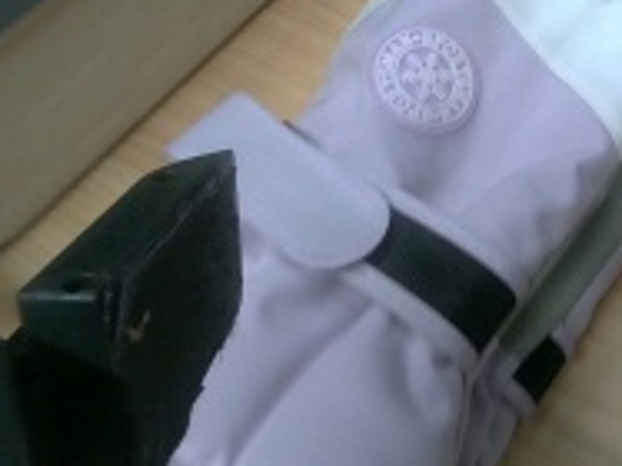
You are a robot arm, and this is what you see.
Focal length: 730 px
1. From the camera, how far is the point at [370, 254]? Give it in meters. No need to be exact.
around 0.17 meters
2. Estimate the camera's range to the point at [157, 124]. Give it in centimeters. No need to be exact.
around 32 centimeters
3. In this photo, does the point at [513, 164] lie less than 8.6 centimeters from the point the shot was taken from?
no
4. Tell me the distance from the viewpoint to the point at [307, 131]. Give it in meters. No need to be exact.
around 0.19 meters
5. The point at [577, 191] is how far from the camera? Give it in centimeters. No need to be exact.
around 17 centimeters
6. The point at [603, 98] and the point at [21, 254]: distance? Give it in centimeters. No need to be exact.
around 23 centimeters
